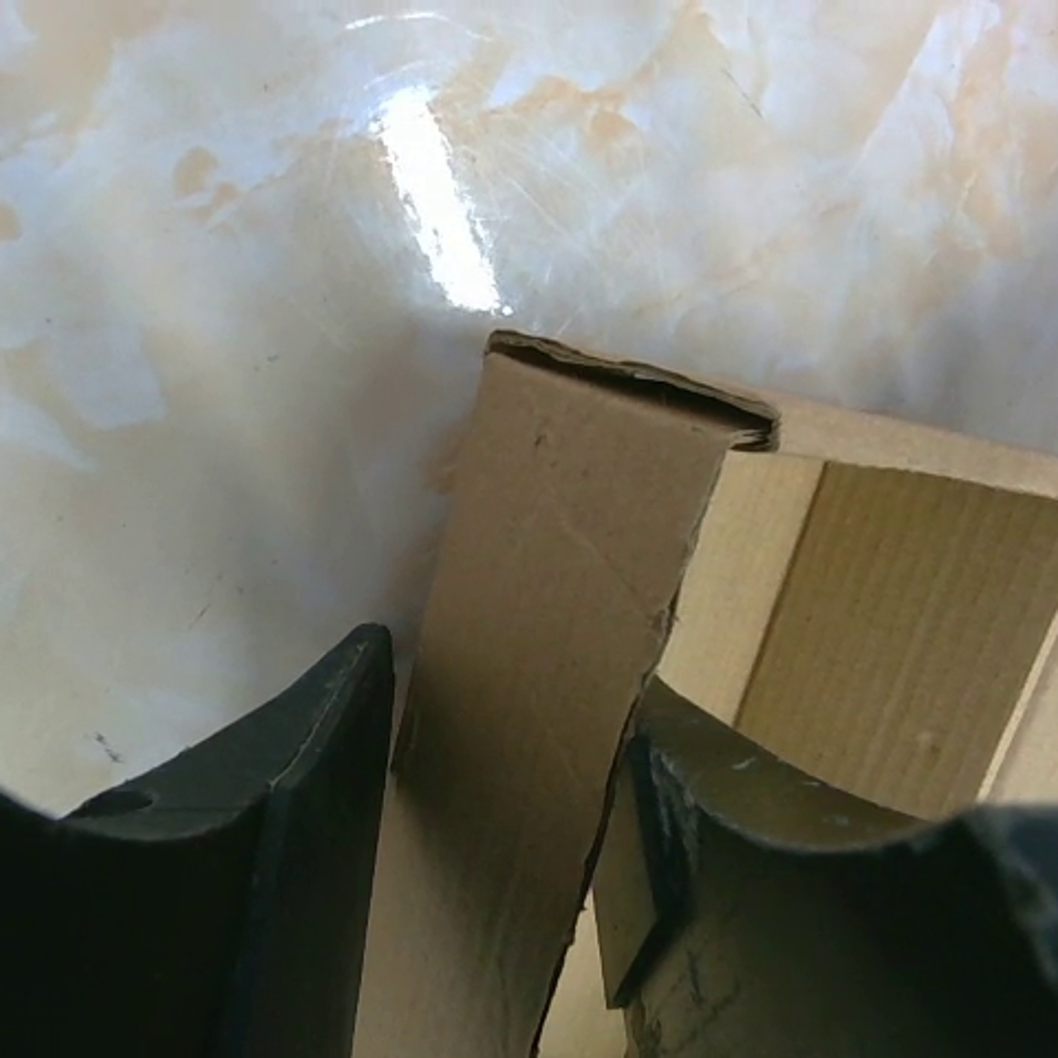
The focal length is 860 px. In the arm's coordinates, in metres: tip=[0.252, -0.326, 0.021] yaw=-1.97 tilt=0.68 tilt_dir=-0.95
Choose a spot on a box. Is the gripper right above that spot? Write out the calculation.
Box: pixel (918, 607)
Going straight down, the gripper lands at: (459, 622)
Error right in the picture ≈ 0.084 m
Error up in the picture ≈ -0.001 m
Picture right, in the arm's axes = (cos(yaw), sin(yaw)) = (cos(-1.97), sin(-1.97)) = (-0.389, -0.921)
Picture up, in the arm's axes = (-sin(yaw), cos(yaw)) = (0.921, -0.389)
Move = error right · picture right + error up · picture up = 0.084 · (-0.389, -0.921) + (-0.001) · (0.921, -0.389) = (-0.034, -0.077) m
New position = tip + move = (0.252, -0.326) + (-0.034, -0.077) = (0.218, -0.403) m
Length of the move = √((-0.034)² + (-0.077)²) = 0.084 m
Lined up (within 0.02 m)? 0.084 ≥ 0.02, so no
